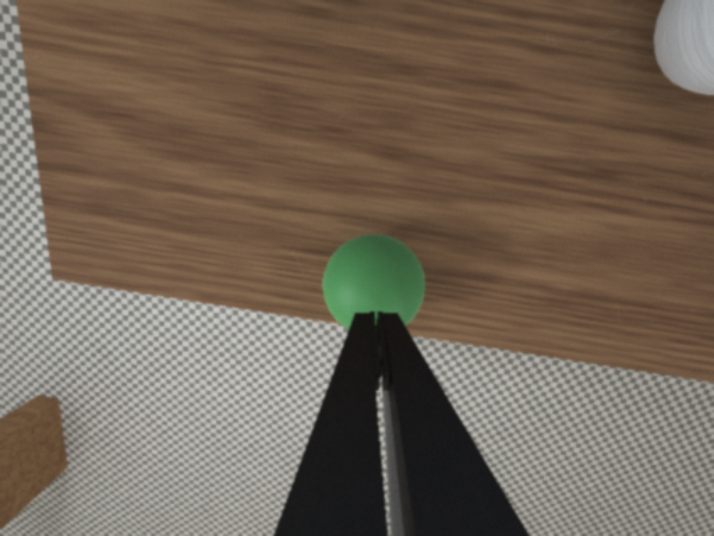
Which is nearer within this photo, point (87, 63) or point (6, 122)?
point (87, 63)

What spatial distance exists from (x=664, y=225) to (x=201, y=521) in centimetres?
199.6

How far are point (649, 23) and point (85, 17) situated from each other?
300 millimetres

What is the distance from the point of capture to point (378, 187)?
18.4cm

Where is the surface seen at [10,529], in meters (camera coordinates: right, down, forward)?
(-1.737, 1.311, 1.515)

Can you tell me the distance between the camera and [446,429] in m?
0.079

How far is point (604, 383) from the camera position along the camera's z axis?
1.161m

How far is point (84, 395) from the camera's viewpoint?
1.277 metres

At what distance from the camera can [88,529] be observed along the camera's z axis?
1.492 meters

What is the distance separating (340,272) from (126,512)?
2069 millimetres

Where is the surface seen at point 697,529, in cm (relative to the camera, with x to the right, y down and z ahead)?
(150.6, 115.5, 133.5)

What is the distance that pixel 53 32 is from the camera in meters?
0.168

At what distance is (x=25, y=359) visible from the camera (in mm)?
1240

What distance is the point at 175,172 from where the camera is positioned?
186mm

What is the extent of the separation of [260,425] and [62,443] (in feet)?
2.944

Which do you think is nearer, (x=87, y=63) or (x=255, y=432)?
(x=87, y=63)

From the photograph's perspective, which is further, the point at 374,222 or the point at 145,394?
the point at 145,394

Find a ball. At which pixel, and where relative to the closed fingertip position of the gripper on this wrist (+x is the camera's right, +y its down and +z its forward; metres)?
(373,279), offset (0.000, -0.016, 0.015)
